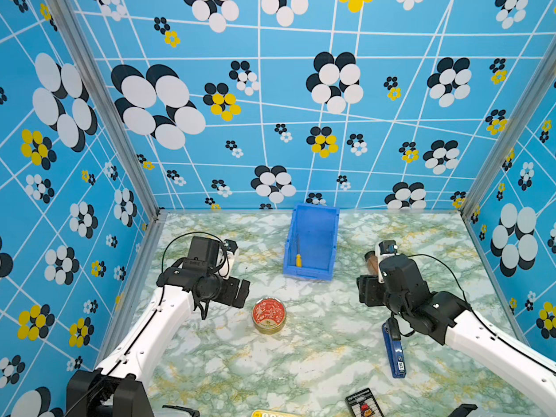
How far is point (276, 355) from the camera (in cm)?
89.0
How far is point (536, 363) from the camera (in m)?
0.457
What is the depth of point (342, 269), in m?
1.069
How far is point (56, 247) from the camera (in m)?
0.769
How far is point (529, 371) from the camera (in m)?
0.452
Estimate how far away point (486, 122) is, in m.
0.981
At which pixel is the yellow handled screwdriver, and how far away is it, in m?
(299, 260), 1.063 m
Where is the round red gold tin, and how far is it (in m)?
(269, 314), 0.920 m
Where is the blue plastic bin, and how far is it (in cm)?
(313, 237), 116.5 cm
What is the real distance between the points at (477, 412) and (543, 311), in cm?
42.4
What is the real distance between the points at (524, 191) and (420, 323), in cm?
68.9
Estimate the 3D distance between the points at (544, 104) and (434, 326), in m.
0.758
